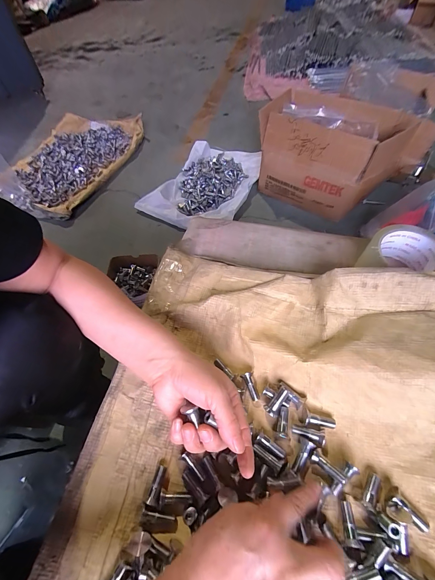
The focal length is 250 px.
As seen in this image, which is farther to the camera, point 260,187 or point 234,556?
point 260,187

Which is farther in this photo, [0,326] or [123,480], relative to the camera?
[123,480]

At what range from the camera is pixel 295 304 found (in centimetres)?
35.2

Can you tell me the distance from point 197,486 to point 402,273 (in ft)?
1.13

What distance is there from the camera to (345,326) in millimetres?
326

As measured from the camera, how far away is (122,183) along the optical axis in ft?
3.63

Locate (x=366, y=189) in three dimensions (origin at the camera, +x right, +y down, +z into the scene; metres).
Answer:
(0.483, -0.325, 0.853)

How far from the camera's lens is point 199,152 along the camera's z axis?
121.4cm

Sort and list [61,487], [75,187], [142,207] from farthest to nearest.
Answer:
1. [75,187]
2. [142,207]
3. [61,487]

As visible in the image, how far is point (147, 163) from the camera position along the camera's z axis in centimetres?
120.3

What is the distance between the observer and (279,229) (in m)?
0.47

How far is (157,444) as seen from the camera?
0.920 feet

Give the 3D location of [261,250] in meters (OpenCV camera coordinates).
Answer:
(0.075, -0.068, 0.450)

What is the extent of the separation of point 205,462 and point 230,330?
0.15 metres

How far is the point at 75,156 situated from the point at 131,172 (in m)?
0.35

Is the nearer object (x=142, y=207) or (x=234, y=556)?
(x=234, y=556)

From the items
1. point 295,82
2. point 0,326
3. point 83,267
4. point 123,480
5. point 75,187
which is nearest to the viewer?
point 0,326

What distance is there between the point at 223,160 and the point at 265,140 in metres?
0.31

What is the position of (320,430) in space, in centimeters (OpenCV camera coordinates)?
(11.5, 16.0, 28.5)

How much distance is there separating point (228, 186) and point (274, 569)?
1.05 metres

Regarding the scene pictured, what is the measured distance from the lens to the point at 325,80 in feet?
5.48

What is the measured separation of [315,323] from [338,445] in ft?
0.47

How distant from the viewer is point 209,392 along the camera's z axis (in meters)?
0.23
